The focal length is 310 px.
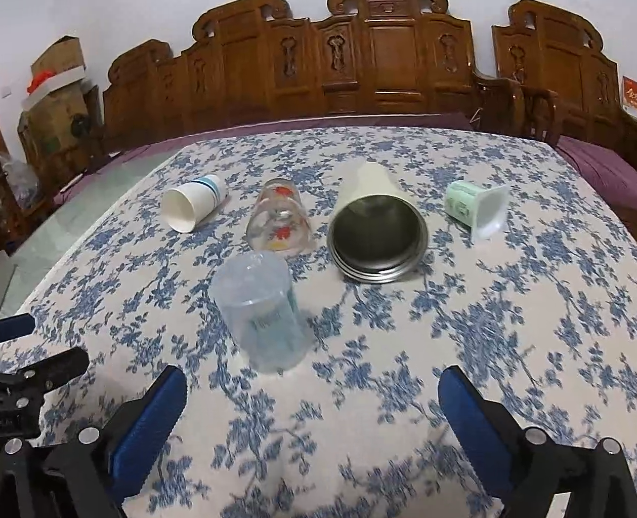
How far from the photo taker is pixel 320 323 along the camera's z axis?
0.877 feet

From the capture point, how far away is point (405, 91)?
1.171 metres

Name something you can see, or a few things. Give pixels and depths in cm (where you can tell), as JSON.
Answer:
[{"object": "glass", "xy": [282, 225]}, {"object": "paper cup", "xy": [193, 202], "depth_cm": 39.3}, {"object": "tablecloth", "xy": [516, 326], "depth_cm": 23.2}, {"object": "steel-lined mug", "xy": [377, 230], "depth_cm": 30.6}]

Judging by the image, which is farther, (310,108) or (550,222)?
(310,108)

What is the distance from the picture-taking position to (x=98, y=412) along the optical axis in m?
0.207

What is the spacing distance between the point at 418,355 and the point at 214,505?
18.9 centimetres

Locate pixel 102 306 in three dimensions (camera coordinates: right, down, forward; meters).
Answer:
(-0.272, 0.054, 0.322)

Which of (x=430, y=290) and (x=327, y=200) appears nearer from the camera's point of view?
(x=430, y=290)

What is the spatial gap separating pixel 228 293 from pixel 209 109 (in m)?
1.541

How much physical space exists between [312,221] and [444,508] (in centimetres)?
34.0

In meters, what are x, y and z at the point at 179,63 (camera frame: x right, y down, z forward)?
(-0.735, -1.074, 1.317)

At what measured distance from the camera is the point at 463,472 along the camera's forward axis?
151mm

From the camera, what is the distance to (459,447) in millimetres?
165

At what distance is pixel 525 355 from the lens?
208 millimetres

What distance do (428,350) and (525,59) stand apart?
145.2cm

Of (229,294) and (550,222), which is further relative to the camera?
(550,222)

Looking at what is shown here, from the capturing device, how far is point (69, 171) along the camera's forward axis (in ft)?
4.450

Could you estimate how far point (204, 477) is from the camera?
16.7 centimetres
